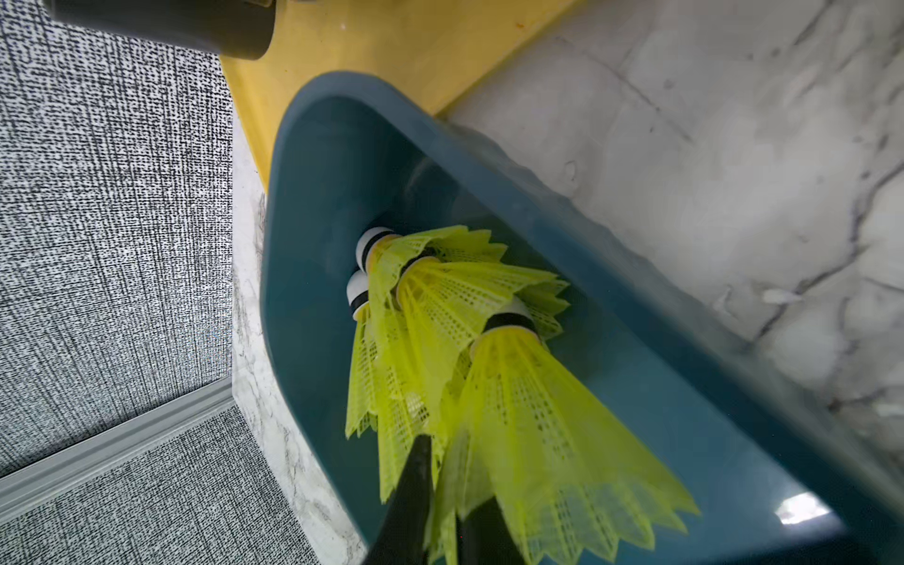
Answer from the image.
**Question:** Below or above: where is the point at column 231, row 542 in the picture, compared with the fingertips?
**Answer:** below

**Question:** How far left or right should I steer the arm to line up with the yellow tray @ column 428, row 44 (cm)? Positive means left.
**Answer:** +0.6

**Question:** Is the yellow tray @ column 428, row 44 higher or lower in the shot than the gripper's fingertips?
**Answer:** higher

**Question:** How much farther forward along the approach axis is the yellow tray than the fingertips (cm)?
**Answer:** 9.6

